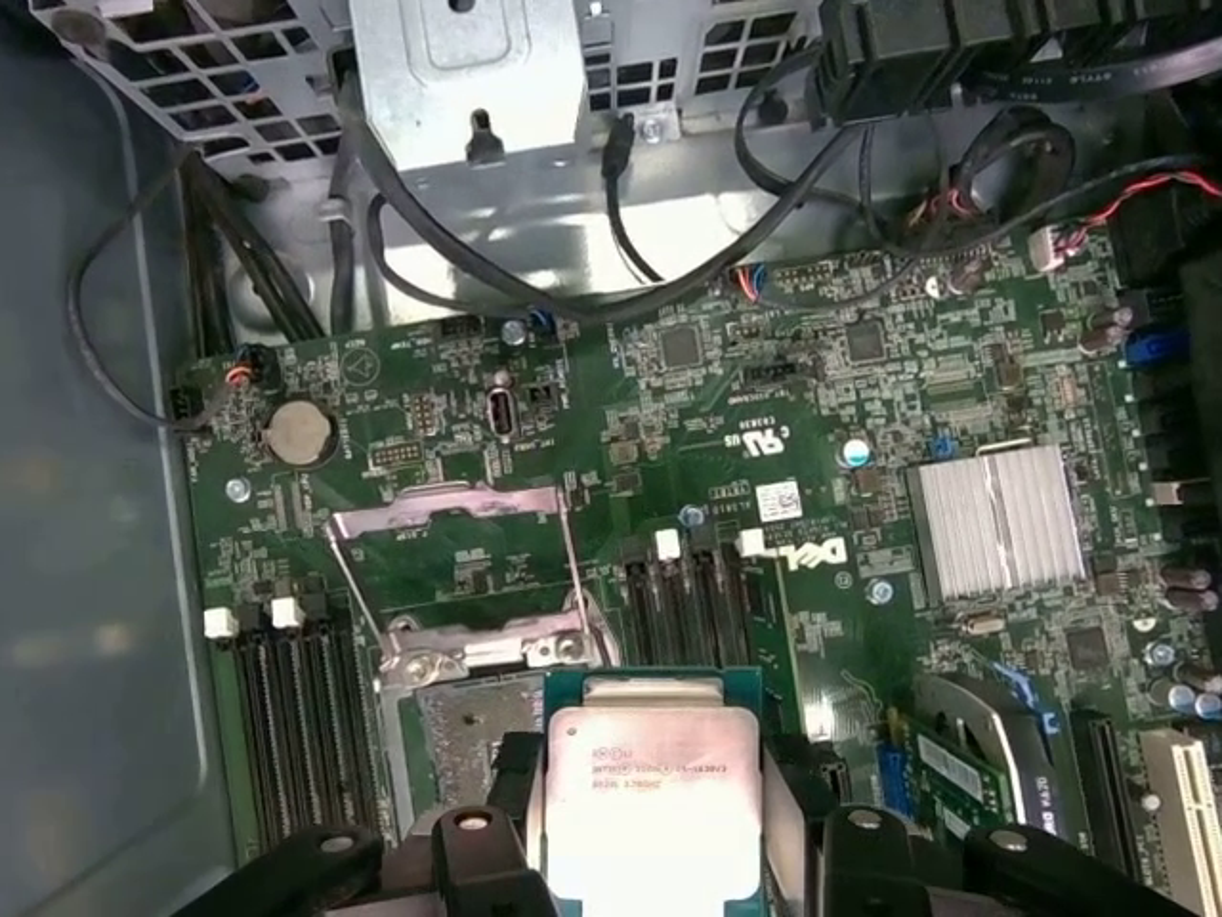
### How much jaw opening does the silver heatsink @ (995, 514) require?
0.046 m

